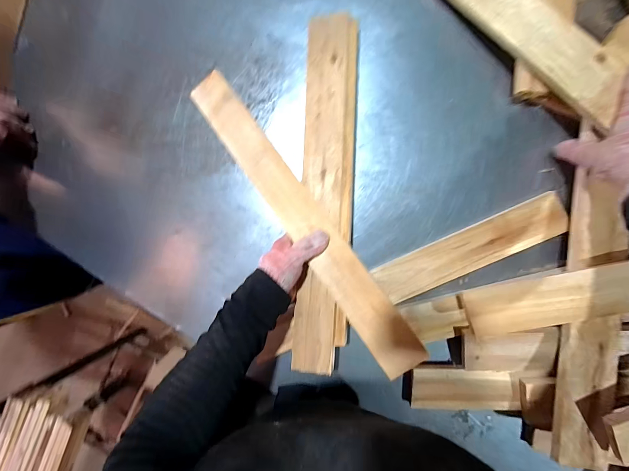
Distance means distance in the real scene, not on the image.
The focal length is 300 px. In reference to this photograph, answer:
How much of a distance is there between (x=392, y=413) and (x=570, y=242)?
34.9 cm

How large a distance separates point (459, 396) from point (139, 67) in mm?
712

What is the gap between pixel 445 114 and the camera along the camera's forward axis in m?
0.45

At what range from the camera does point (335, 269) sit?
0.40 meters

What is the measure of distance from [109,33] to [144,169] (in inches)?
9.05

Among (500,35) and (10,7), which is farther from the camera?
(10,7)

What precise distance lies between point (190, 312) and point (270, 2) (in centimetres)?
51.4

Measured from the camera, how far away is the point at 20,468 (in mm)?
714

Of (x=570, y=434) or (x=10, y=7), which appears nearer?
(x=570, y=434)

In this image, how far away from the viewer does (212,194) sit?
18.96 inches

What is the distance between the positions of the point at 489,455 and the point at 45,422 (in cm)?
93.3

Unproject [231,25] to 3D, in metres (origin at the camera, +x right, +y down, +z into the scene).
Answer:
(-0.131, -0.332, 0.471)

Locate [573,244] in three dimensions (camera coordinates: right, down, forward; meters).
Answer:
(0.342, 0.012, 0.399)

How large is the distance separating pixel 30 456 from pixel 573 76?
128.5 centimetres

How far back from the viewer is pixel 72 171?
50.6cm

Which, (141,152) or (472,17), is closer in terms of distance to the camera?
(472,17)

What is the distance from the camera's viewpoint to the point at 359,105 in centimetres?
45.1

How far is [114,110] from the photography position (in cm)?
48.2

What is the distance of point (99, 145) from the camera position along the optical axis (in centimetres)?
49.2

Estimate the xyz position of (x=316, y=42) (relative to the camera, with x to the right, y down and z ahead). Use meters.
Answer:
(0.002, -0.271, 0.419)

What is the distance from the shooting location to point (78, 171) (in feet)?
1.66
